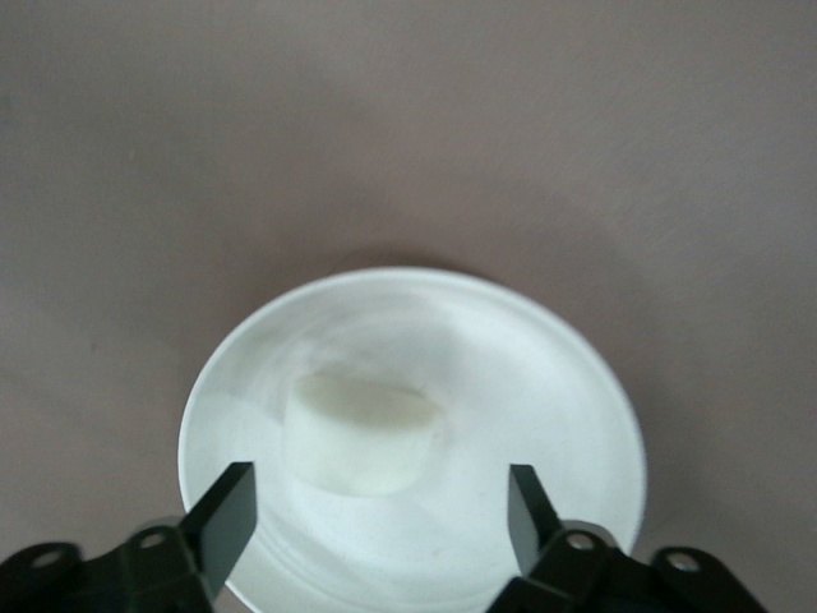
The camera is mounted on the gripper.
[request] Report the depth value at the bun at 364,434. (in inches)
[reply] The range from the camera to the bun at 364,434 is 8.1 in.
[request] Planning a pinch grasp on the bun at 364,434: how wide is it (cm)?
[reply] The bun at 364,434 is roughly 6.5 cm across.
